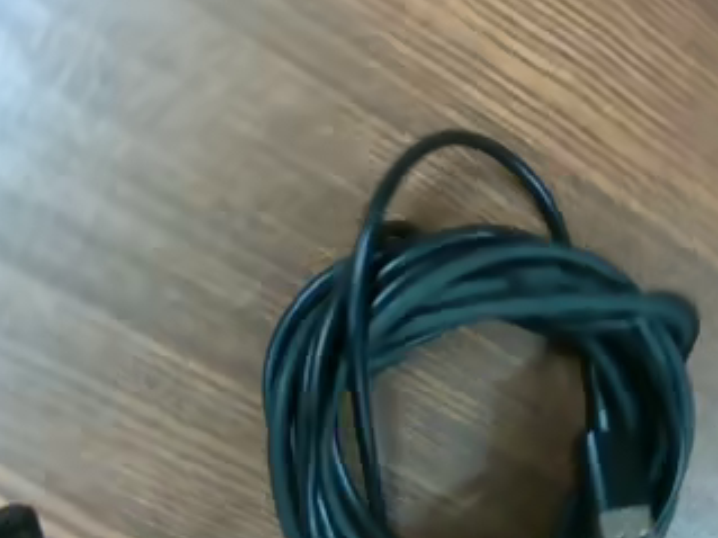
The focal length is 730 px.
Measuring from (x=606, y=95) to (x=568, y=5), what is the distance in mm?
23

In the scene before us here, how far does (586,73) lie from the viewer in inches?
6.78

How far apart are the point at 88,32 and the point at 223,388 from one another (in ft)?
0.260

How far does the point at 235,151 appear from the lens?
0.160 metres

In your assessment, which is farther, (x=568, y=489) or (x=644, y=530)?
(x=568, y=489)

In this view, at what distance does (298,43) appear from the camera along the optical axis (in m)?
0.162

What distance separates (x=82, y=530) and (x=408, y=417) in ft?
0.238

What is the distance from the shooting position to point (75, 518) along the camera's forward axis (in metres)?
0.153

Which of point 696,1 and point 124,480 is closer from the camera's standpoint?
point 124,480

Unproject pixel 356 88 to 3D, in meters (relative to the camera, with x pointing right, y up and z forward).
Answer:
(0.000, 0.040, 0.164)

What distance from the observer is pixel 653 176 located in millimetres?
174

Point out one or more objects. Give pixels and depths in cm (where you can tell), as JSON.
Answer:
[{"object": "cables", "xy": [471, 428]}, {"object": "USB plug", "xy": [631, 532], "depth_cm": 14.6}]

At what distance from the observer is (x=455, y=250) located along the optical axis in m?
0.152

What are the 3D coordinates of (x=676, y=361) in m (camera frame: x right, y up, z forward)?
(0.070, -0.020, 0.157)

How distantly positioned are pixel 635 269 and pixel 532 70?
5.3 centimetres

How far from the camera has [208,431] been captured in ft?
0.517

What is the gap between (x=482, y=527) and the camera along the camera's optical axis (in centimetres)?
16.6
